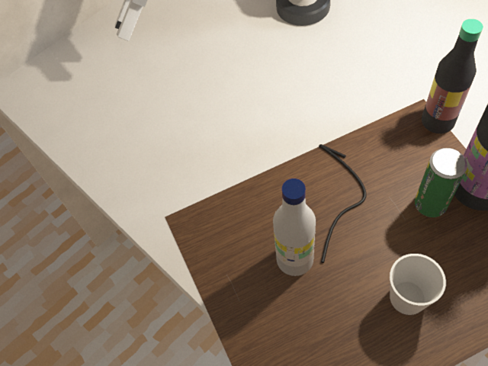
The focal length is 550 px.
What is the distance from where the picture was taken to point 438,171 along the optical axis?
0.807 metres

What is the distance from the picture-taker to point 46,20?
114.9 cm

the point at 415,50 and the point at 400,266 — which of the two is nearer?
the point at 400,266

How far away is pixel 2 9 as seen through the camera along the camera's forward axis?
1.061 meters

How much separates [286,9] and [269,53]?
10.0 cm

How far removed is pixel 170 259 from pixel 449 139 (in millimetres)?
533

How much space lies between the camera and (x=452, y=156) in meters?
0.816

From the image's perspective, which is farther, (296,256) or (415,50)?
(415,50)

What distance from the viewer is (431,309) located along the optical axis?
2.757ft

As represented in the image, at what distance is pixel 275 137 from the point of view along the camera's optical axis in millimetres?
1023

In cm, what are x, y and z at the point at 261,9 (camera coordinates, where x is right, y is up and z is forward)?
(3.8, 37.3, 119.2)

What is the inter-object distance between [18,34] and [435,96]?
2.668ft

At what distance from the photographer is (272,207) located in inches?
37.43

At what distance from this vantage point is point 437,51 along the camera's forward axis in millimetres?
1092

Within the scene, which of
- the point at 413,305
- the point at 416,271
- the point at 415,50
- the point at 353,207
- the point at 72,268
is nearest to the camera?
the point at 413,305

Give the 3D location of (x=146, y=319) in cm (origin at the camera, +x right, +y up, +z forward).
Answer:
(-29.5, -41.2, 167.1)

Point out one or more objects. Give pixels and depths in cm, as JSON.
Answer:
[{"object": "bottle", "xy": [294, 230], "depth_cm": 75.4}]

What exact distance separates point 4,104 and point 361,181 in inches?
28.48
